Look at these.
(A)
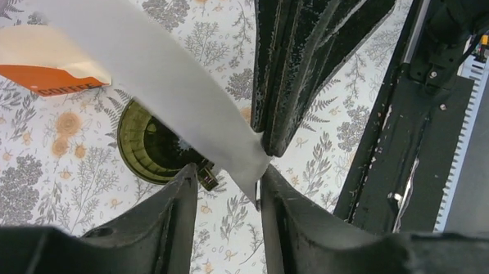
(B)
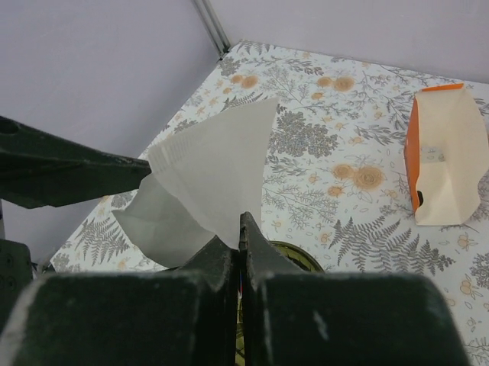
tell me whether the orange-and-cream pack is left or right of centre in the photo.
right
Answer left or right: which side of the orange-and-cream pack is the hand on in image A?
right
